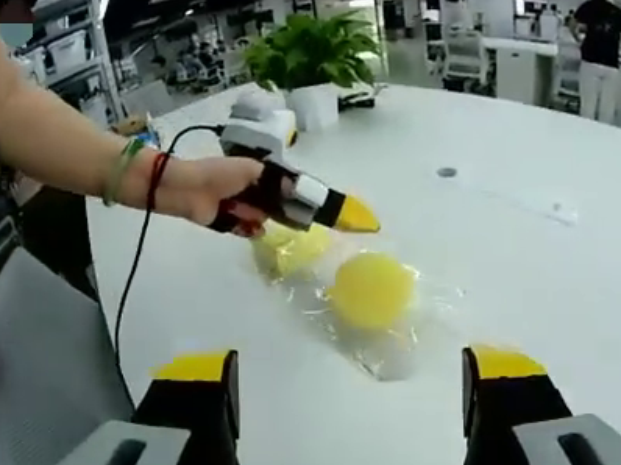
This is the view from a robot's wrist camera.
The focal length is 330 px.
How far back from the lens is the white pot @ (317, 110)? Reply in plain English. Answer: It's about 83.8 centimeters away.
When you look at this picture and think about how far things are from the camera, which would you say is nearer, the spot at pixel (241, 376) or the spot at pixel (615, 181)? Reply in plain English. Answer: The closer one is the spot at pixel (241, 376).
Range to the spot at pixel (119, 78)? Reply in plain English. Answer: 489.7 centimeters from the camera.
How far from the camera would you say the spot at pixel (320, 55) is? Reply in plain English. Answer: Somewhere near 73.0 centimeters.
